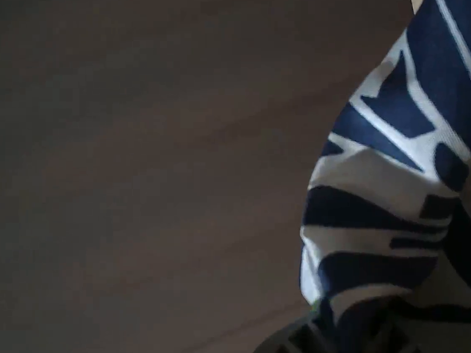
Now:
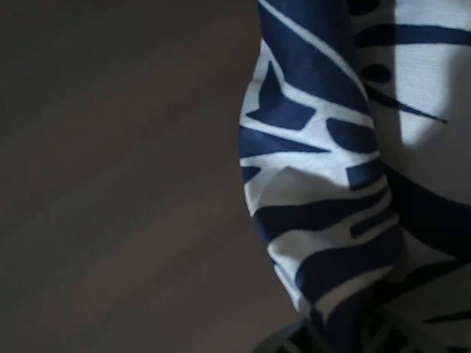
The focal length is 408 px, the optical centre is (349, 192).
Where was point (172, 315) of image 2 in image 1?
[197, 179]
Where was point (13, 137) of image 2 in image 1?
out of view
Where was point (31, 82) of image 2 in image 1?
out of view
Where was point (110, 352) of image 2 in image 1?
[137, 197]
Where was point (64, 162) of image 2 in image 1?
[131, 21]
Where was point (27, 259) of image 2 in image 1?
[82, 101]
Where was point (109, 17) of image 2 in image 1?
out of view
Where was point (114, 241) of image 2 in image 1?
[161, 102]
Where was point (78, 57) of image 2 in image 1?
out of view
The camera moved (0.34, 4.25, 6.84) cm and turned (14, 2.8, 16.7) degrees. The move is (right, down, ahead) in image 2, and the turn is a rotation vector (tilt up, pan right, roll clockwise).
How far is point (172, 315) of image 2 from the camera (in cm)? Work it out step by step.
In image 1: (197, 179)
Lens distortion: too large to triangulate
Depth by eye ≈ 72.6 cm
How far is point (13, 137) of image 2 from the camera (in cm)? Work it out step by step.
In image 1: out of view, so can't triangulate
Depth by eye ≈ 58.1 cm
